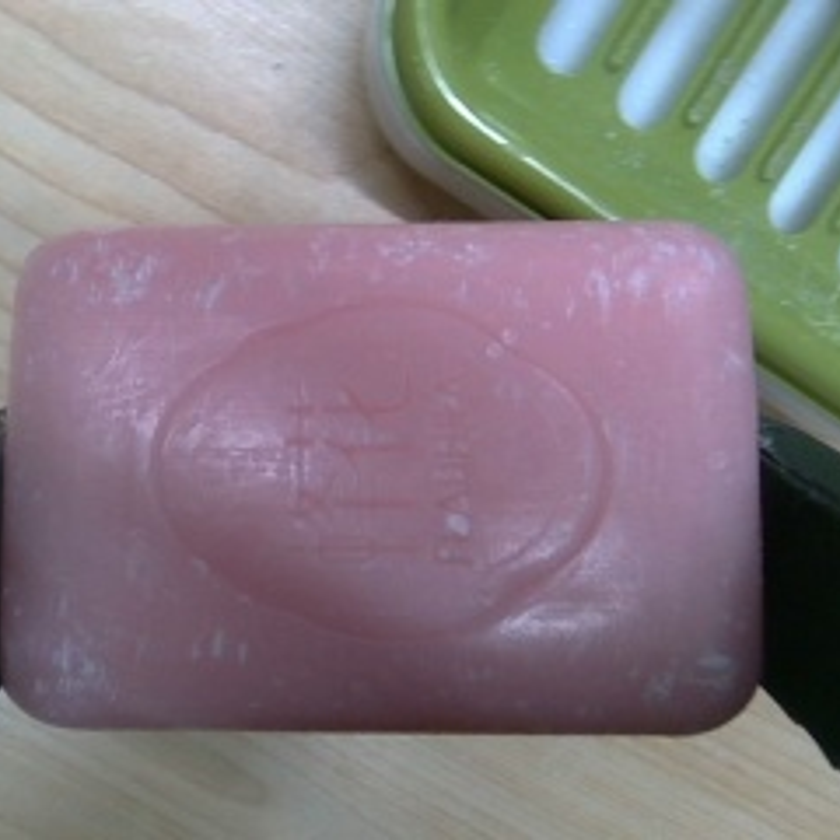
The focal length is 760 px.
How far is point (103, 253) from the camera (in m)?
0.072
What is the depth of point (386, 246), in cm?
7.3
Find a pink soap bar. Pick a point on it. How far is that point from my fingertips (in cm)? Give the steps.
Where the fingertips would meet: at (377, 463), depth ≈ 11.2 cm
Pink soap bar: at (383, 439), depth ≈ 7.1 cm
Forward = object depth - fingertip depth = 7.1 - 11.2 = -4.1 cm
Right of the fingertips ≈ -0.3 cm
Down from the fingertips ≈ -0.5 cm
Total distance = √(forward² + right² + down²) = √((-4.1)² + (-0.3)² + (-0.5)²) = 4.1 cm
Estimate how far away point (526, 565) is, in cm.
7.2
